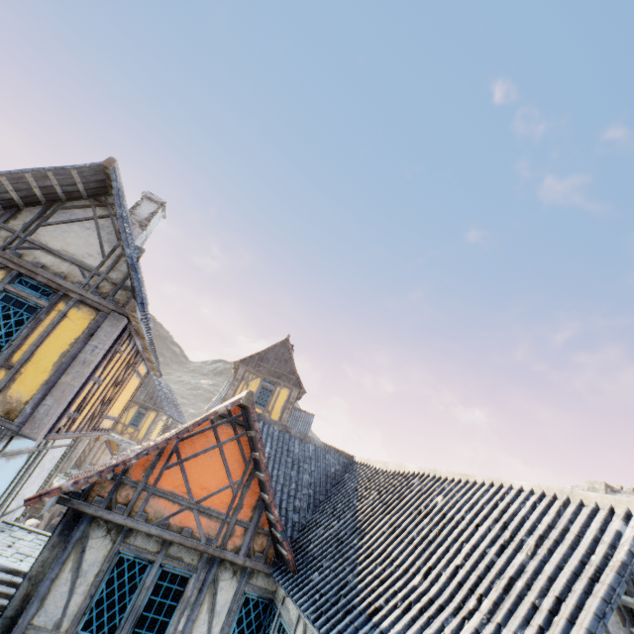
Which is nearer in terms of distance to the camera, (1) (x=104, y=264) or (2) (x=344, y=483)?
(1) (x=104, y=264)

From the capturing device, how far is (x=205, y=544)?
6.31 m

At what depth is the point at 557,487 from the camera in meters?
5.00

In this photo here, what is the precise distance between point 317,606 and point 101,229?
9365 mm

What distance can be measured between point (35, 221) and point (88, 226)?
1.07 meters

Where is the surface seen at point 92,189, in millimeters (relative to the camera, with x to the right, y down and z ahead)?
(-5723, -3247, 8086)

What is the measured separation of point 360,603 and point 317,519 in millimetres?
3311

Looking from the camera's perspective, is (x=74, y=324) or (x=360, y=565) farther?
(x=74, y=324)

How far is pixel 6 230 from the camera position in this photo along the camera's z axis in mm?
7336

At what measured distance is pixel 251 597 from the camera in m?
6.77

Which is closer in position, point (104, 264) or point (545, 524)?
point (545, 524)

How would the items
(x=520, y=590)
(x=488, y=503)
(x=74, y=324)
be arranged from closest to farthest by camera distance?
(x=520, y=590)
(x=488, y=503)
(x=74, y=324)

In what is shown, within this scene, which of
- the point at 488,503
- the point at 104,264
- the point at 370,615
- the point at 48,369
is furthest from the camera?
the point at 104,264

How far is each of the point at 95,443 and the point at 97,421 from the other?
1953 centimetres

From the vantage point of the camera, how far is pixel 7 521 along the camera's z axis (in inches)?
343

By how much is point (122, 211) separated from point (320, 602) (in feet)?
29.0

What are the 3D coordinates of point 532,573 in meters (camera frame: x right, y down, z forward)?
(2.67, 3.17, 3.93)

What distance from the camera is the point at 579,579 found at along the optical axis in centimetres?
365

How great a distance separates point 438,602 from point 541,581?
4.24 feet

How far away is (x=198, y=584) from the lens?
6.52 meters

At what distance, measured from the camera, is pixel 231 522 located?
6598 mm

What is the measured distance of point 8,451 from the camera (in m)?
6.86

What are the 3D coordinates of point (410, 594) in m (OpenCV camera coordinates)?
(1.34, 3.97, 4.53)
